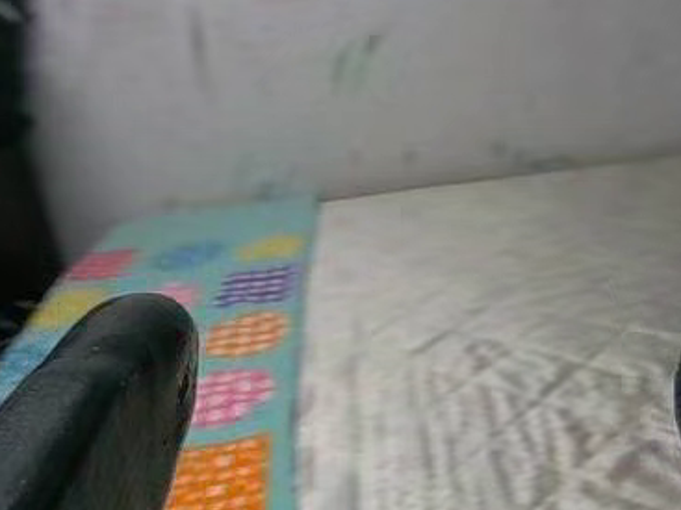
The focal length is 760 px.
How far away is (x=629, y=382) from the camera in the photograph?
78.3cm

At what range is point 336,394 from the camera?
855 millimetres

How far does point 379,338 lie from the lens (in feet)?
3.171

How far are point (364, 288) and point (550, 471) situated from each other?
49.6 centimetres

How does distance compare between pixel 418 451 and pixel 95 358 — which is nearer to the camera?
pixel 95 358

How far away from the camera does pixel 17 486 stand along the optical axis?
63 mm

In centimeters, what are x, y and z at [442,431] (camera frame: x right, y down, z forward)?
(10.5, 18.0, 75.9)

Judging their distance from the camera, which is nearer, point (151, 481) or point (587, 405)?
point (151, 481)

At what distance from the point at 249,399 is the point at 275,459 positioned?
0.420 ft

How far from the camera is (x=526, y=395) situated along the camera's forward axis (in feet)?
2.599

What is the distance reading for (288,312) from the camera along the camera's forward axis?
1075 mm

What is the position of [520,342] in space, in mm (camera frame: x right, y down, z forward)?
(219, 106, 901)

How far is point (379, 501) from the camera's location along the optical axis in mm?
674

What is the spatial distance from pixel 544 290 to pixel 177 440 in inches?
38.63

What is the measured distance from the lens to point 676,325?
87.9cm

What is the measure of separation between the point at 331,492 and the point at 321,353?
0.887ft

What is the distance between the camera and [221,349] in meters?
0.998

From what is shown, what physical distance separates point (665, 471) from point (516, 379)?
210 millimetres

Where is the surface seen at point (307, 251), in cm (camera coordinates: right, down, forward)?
(-5.5, -0.5, 129.4)

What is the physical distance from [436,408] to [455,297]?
0.910ft
